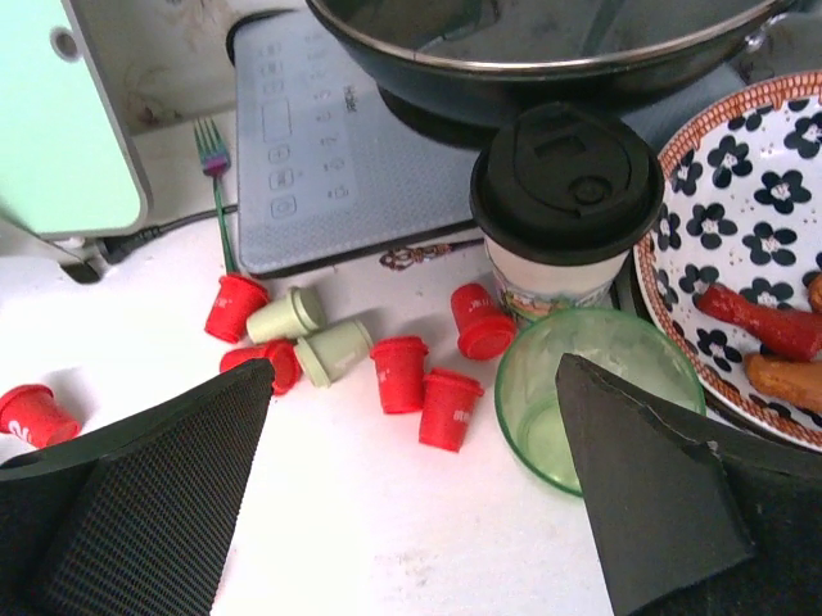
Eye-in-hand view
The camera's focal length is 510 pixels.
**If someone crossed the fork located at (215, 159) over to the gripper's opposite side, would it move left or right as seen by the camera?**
right

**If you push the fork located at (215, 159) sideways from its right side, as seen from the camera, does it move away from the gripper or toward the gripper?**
away from the gripper

